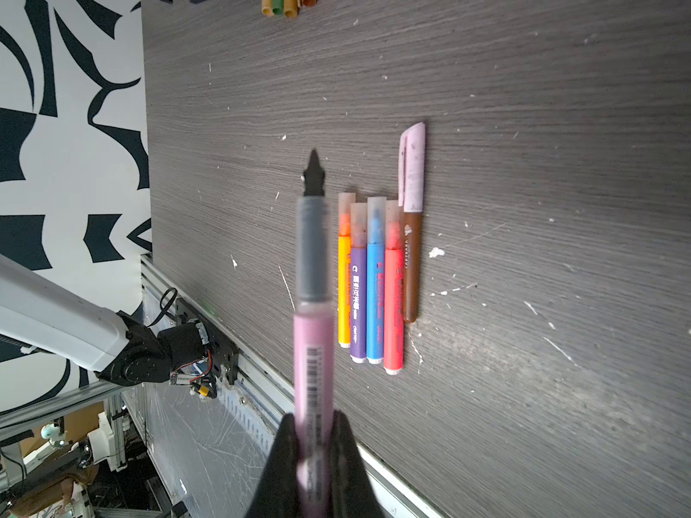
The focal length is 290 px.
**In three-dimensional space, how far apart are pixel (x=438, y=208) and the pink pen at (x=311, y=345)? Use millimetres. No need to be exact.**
170 millimeters

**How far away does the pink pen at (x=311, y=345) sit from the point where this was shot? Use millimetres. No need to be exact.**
76 millimeters

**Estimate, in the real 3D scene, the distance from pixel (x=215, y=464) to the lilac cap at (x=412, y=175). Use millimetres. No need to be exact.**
571 millimeters

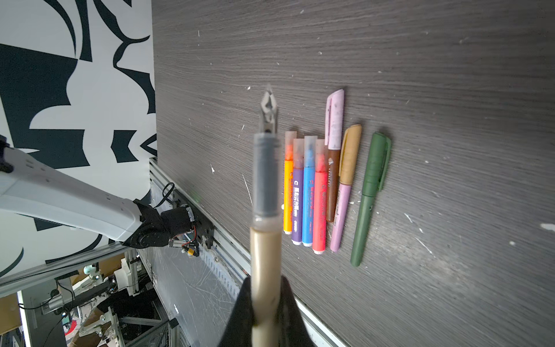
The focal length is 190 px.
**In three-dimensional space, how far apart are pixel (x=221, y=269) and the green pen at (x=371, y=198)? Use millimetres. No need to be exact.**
359 millimeters

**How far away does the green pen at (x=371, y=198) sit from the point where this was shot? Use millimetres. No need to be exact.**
194 millimeters

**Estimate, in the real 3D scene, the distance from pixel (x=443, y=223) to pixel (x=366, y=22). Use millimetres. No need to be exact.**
184 millimeters

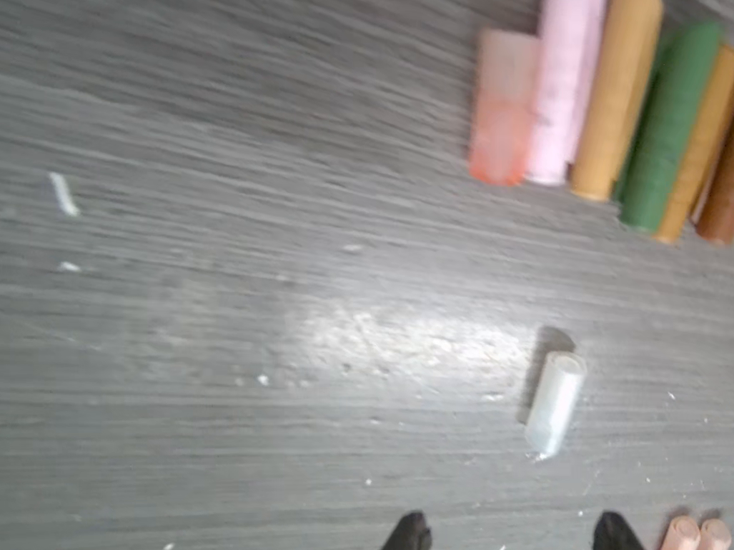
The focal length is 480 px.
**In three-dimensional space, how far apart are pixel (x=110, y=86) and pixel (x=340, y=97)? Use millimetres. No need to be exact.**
50 millimeters

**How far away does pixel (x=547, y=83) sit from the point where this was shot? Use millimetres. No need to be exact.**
119 millimeters

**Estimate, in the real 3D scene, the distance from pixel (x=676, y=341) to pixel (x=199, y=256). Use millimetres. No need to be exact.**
173 millimeters

